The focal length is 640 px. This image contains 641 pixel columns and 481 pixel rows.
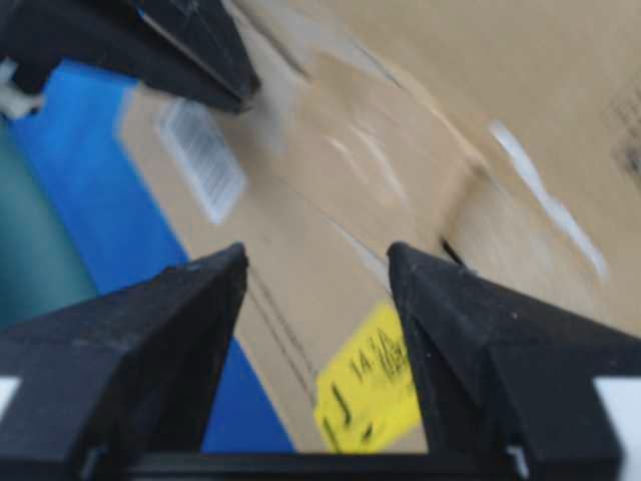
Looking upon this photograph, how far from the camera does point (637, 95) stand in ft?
0.478

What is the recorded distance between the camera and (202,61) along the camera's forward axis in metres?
0.213

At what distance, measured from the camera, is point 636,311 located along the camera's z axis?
14.4 cm
